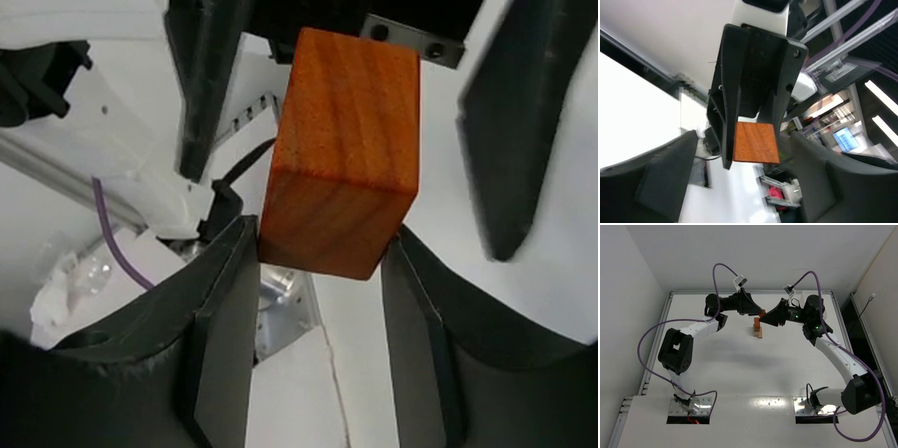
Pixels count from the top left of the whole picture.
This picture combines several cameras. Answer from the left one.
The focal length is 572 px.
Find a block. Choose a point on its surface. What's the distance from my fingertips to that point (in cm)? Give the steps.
Where the fingertips would meet: pixel (318, 237), depth ≈ 14.9 cm
Block: pixel (345, 155), depth ≈ 11.4 cm
Ahead = object depth - fingertip depth = 11.4 - 14.9 = -3.5 cm
Right of the fingertips ≈ 0.6 cm
Down from the fingertips ≈ -2.1 cm
Total distance = sqrt(ahead^2 + right^2 + down^2) = sqrt((-3.5)^2 + 0.6^2 + (-2.1)^2) = 4.1 cm
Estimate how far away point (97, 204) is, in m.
0.50
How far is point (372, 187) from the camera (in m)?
0.11
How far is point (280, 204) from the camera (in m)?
0.12
